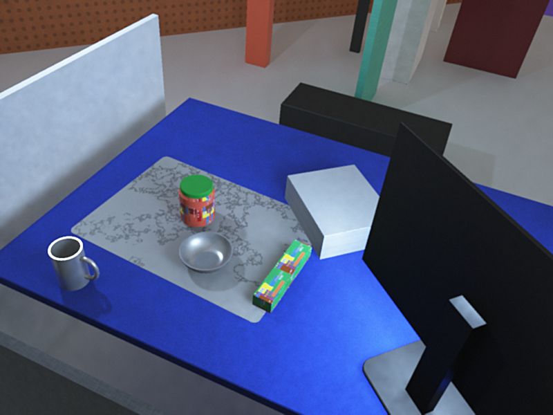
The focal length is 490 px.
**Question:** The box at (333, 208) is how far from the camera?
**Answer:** About 47.2 inches.

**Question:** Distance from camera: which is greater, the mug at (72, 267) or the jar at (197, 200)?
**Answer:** The jar.

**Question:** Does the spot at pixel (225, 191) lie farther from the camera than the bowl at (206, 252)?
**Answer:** Yes.

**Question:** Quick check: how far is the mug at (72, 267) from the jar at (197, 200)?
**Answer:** About 12.3 inches.

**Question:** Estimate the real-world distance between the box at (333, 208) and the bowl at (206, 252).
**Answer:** About 12.8 inches.

